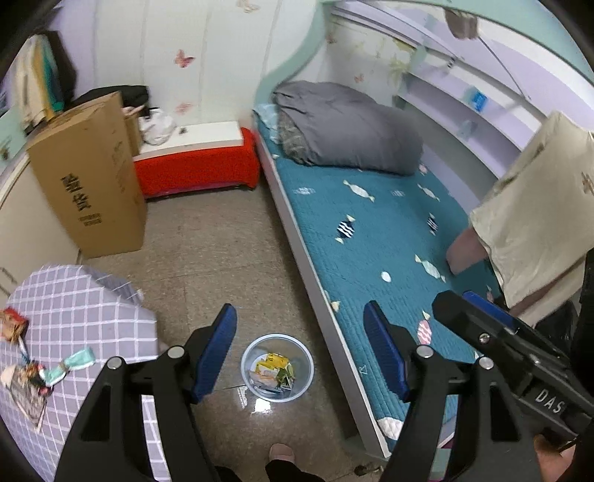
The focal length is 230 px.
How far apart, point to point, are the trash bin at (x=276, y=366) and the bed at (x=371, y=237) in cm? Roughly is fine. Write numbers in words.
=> sixty-seven centimetres
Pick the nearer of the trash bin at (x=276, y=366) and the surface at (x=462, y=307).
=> the surface at (x=462, y=307)
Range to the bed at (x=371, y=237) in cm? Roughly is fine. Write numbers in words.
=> eighty-nine centimetres
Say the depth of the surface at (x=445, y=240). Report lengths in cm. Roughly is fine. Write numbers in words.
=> one hundred centimetres
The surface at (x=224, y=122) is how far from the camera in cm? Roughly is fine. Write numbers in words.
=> one hundred thirty-five centimetres
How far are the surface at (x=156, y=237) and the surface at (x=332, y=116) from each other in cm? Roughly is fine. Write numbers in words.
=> one hundred twenty centimetres
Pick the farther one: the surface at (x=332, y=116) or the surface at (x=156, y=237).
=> the surface at (x=156, y=237)
